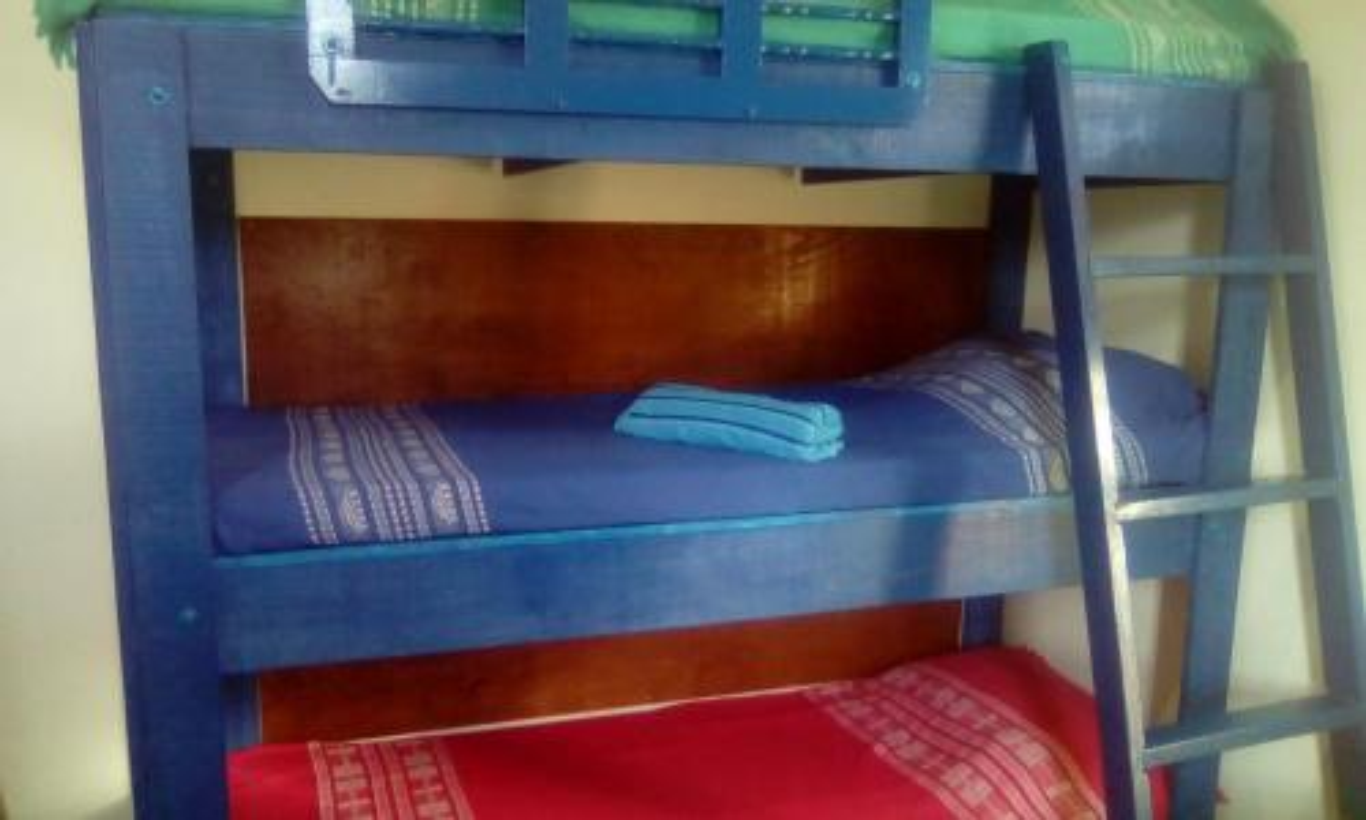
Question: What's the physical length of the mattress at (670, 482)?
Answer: around 6.1 ft

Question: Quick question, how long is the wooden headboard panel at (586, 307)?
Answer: around 5.9 ft

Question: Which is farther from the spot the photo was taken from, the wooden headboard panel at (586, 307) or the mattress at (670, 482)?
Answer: the wooden headboard panel

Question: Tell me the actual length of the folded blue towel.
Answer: around 1.4 ft

